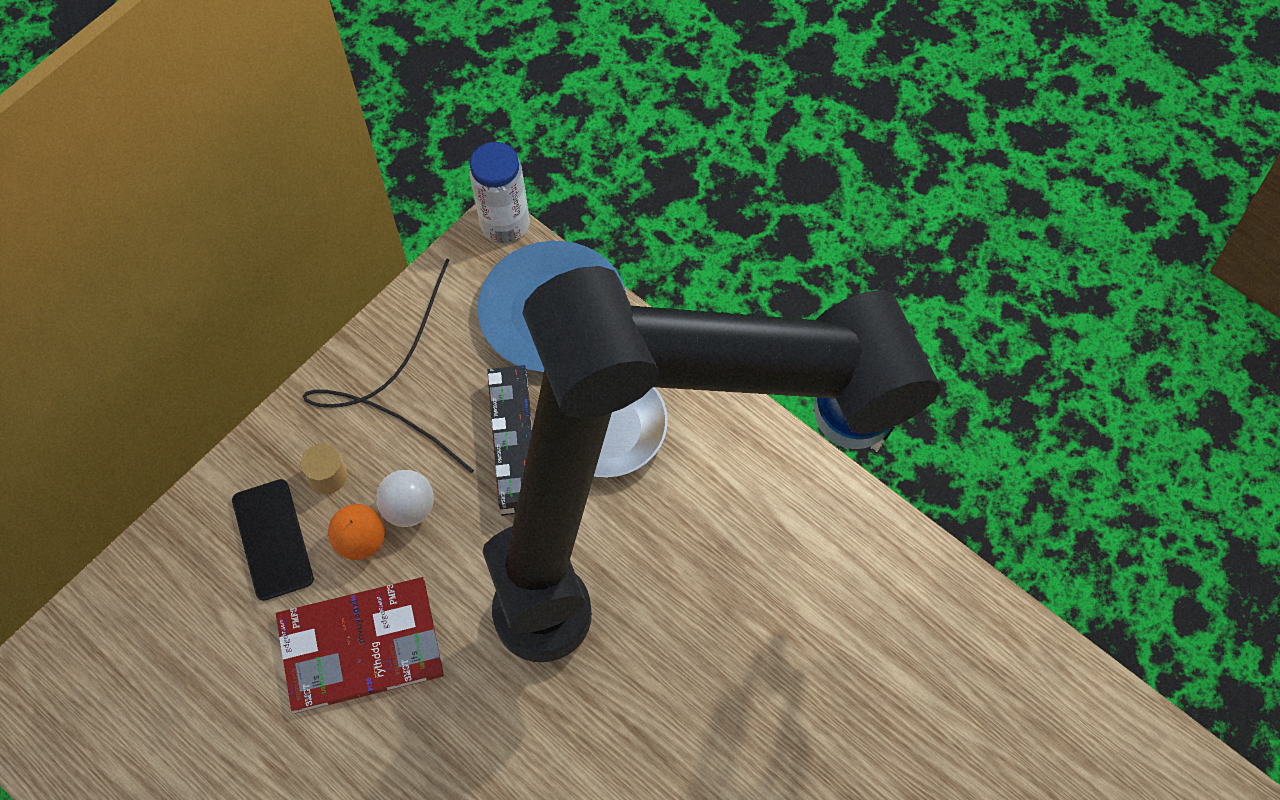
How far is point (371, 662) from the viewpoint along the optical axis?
6.171 ft

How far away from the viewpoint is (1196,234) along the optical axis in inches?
114.06

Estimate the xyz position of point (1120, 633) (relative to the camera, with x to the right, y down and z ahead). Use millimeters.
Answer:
(765, 372, 2584)

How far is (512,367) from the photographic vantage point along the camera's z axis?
6.605 ft

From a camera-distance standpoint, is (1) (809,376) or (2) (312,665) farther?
(2) (312,665)

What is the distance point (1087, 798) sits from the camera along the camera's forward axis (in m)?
1.809

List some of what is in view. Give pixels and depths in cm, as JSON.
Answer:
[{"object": "cylinder", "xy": [323, 468], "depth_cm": 195.3}]

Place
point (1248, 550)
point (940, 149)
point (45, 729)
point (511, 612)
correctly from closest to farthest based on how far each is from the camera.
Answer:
point (511, 612) < point (45, 729) < point (1248, 550) < point (940, 149)

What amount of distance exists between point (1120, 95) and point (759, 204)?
28.27 inches

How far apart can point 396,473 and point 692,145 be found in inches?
49.91

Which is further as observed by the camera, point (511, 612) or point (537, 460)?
point (511, 612)

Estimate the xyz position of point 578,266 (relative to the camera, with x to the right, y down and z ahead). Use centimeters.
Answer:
(-8.0, -17.3, 210.6)

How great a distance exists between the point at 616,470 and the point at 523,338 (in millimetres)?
225

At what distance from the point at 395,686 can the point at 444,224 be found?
1251 millimetres

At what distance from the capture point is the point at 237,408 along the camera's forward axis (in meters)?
2.602

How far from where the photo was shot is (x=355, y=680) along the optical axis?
1872 millimetres

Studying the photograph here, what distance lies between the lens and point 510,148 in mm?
2023

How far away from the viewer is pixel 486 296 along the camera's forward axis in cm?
208.1
